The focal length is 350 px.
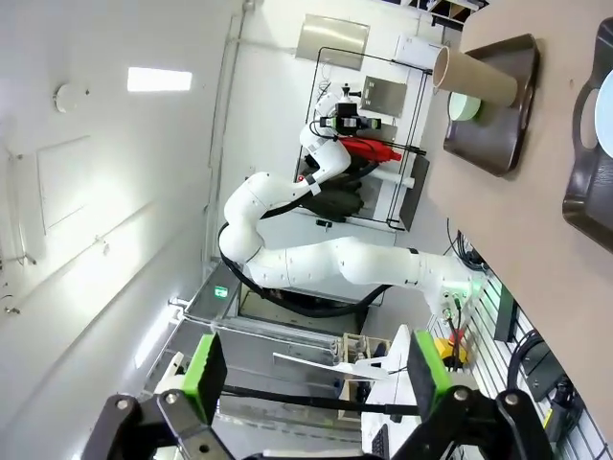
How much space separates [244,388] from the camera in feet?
2.019

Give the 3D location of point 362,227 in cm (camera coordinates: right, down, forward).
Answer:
(70.7, -16.6, 456.1)

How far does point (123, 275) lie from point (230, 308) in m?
2.221

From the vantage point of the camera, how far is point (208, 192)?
446.5 centimetres

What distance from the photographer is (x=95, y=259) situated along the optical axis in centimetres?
203.3

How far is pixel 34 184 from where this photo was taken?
4.317 ft

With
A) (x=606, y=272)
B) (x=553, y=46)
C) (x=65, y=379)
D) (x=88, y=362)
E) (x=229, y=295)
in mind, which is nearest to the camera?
(x=606, y=272)

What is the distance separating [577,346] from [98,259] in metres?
2.487

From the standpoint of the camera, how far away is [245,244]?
0.979 meters

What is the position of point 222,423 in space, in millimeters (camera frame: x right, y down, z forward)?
(-773, 1636, 2755)

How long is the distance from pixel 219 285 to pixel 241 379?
5.589 ft

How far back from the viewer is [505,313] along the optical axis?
2.282 feet

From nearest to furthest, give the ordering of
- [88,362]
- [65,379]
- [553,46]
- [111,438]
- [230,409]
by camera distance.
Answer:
[111,438] → [553,46] → [65,379] → [88,362] → [230,409]

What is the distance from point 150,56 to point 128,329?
226.6 centimetres

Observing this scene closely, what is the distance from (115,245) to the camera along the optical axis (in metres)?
2.294

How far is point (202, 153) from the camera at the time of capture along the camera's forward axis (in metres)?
3.954

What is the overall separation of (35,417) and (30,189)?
1340 mm

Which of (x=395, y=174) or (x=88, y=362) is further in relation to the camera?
(x=395, y=174)

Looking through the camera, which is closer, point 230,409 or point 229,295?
point 230,409

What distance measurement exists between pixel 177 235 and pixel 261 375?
69.40 inches

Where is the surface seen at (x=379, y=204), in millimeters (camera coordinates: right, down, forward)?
(924, -464, 4466)

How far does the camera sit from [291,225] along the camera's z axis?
15.138 ft

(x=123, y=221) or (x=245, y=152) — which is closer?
(x=123, y=221)
